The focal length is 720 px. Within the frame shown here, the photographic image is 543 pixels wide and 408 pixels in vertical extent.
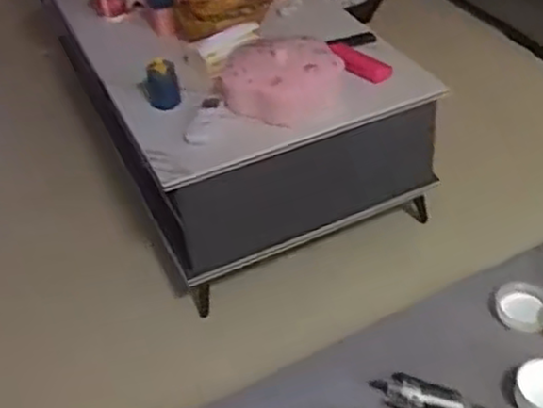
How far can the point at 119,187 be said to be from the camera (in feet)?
5.893

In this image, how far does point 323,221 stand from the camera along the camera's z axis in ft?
4.882

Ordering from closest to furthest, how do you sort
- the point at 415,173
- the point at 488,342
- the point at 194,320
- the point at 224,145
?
the point at 488,342, the point at 224,145, the point at 415,173, the point at 194,320

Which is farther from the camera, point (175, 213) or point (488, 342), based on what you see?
point (175, 213)

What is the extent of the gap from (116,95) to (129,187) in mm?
262

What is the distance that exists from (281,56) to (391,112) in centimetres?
24.0

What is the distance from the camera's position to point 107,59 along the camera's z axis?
173.9 cm

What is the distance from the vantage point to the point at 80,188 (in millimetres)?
1925

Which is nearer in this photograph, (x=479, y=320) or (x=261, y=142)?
(x=479, y=320)

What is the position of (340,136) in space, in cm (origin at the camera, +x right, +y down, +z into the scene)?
(13.2, -12.9, 136.7)

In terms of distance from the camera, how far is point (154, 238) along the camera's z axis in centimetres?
170.0

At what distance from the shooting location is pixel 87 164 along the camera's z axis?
1.947 metres

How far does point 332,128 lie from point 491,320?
2.847ft

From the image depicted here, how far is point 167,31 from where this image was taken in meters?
1.707

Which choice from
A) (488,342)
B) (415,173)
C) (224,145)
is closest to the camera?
(488,342)

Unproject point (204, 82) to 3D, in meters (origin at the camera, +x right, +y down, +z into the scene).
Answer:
(-0.142, -0.258, 1.538)

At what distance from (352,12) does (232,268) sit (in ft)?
2.824

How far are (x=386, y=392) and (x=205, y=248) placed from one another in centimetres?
93.2

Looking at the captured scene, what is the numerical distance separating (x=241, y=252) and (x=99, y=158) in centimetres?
63.4

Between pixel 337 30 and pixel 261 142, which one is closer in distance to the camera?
pixel 261 142

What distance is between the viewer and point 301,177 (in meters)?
1.378

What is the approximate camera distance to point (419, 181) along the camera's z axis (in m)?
1.514

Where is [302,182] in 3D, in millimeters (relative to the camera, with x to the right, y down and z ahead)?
(59, -42, 1389)
